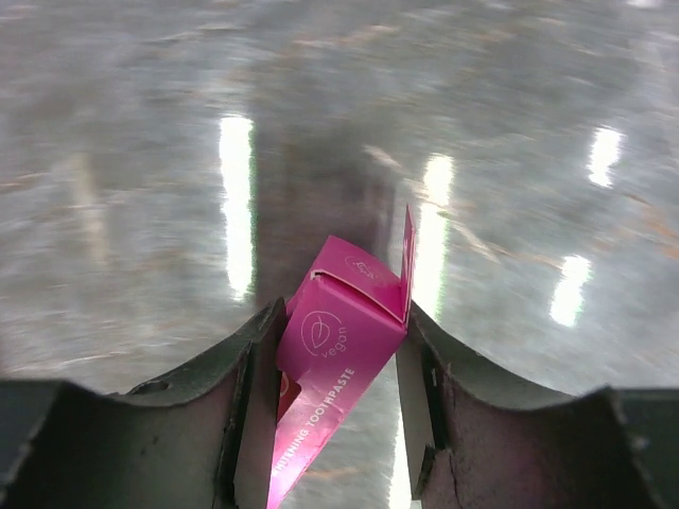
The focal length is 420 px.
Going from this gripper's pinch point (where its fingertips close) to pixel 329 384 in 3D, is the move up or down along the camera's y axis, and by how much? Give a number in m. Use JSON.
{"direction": "down", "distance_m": 0.019}

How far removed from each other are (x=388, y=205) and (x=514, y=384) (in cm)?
8.8

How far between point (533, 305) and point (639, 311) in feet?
0.156

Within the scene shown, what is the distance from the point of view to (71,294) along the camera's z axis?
0.503ft

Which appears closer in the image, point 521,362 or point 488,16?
point 488,16

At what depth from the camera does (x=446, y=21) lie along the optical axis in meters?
0.128

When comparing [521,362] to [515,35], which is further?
[521,362]

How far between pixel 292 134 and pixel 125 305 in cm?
9.1

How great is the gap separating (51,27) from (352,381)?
0.137 meters

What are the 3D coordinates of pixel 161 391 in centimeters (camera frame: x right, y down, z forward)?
(-3.0, 2.2, 6.7)

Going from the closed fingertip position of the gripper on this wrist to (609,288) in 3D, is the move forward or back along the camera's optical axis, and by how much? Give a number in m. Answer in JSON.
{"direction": "forward", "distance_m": 0.019}

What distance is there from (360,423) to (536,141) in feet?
0.447

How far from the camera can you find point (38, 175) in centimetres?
13.7

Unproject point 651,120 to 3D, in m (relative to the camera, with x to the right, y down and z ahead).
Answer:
(0.107, -0.047, 0.144)

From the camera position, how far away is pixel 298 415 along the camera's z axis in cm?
9.9

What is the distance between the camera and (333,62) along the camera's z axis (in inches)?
5.13

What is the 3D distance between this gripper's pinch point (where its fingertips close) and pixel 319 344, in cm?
3.2

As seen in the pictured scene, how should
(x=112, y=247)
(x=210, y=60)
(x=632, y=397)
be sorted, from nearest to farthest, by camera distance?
(x=632, y=397) → (x=210, y=60) → (x=112, y=247)

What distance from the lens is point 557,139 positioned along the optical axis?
0.144m

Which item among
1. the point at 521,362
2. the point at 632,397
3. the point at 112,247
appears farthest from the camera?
the point at 521,362

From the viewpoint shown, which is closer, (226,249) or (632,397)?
(632,397)

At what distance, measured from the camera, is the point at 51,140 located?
5.25 inches

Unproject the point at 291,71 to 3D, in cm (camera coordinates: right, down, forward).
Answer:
(-1.7, -5.8, 13.1)

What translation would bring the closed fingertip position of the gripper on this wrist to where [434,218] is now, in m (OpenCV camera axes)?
(0.034, -0.032, 0.003)

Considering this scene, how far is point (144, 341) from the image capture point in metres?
0.163

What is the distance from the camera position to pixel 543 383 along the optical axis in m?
0.185

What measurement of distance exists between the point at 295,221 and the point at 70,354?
0.106 m
